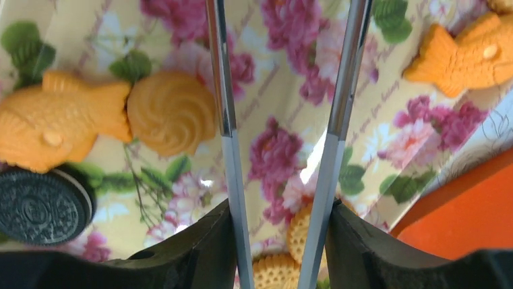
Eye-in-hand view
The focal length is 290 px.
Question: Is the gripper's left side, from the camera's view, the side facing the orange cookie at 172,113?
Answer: yes

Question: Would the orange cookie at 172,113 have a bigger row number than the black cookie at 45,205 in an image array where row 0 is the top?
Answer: no

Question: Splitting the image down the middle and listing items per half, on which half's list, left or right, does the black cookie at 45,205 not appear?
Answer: right

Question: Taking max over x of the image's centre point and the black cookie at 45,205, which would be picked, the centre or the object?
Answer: the centre

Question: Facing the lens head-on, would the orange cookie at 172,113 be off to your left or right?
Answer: right

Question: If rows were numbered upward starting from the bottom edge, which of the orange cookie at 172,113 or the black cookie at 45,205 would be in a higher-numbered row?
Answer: the orange cookie

